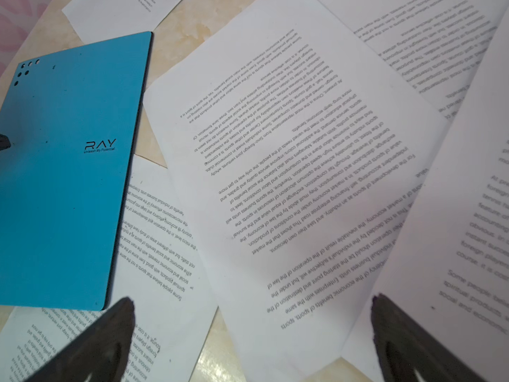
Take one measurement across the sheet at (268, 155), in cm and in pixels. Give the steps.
Physical size ≈ 27.3 cm
Edge pixels: (188, 56), (372, 283)
Size in pixels = √((372 − 188)² + (283 − 56)²) = 292 px
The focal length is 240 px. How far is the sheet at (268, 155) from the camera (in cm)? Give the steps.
Distance = focal length × physical size ÷ size in pixels = 240 × 27.3 ÷ 292 = 22.4 cm
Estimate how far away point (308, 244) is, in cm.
17.8
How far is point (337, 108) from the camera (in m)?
0.20
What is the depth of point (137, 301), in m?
0.21
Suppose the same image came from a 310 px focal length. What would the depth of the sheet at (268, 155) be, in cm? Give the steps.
Distance = focal length × physical size ÷ size in pixels = 310 × 27.3 ÷ 292 = 29.0 cm
